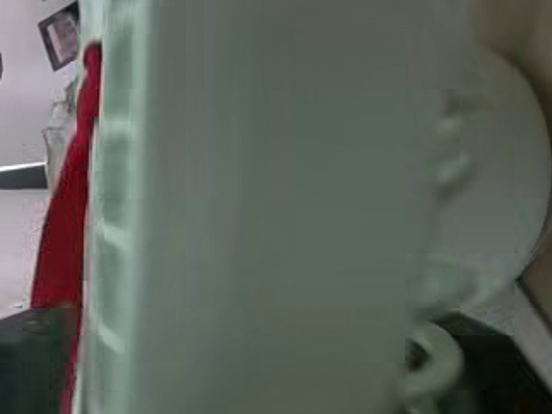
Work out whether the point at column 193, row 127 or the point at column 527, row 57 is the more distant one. I'd go with the point at column 527, row 57.
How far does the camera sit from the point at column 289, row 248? Maybe 6.1cm.
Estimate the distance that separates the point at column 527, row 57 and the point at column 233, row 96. Close to 8.2cm.
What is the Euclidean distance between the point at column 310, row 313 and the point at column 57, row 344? Straight line: 3.5cm.
